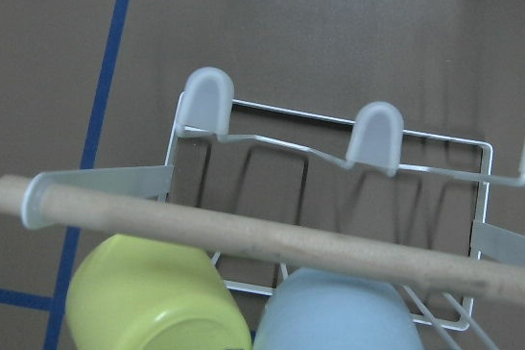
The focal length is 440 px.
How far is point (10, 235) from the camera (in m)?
0.322
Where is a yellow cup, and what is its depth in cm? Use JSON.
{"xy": [148, 299], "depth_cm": 17.0}
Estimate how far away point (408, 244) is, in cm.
32.3
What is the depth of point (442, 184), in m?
0.328
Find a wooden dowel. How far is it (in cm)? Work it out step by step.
Position in the image: (235, 235)
Endpoints: (322, 269), (329, 232)
Apparent span = √((329 − 322)² + (269 − 232)²) = 38 px
Actual span ≈ 1.3 cm
Distance from the camera = focal length × actual span / apparent span = 440 × 1.3 / 38 = 15.1 cm
